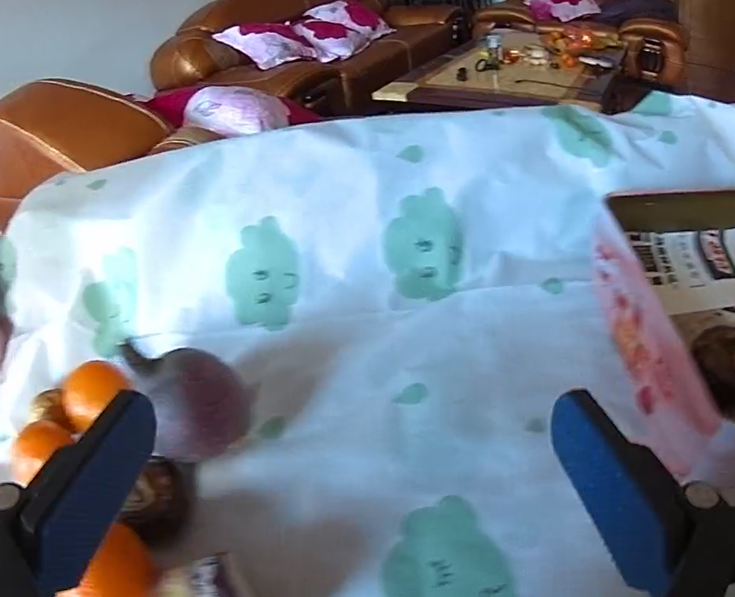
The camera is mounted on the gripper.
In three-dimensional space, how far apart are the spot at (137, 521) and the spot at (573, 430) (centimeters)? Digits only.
15
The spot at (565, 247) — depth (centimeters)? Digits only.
26
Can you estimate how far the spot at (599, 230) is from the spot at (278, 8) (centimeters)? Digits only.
289
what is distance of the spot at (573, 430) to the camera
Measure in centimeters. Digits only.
10
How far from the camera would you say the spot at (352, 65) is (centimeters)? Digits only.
222
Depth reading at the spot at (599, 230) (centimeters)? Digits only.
22
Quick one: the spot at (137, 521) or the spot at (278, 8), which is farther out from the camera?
spot at (278, 8)
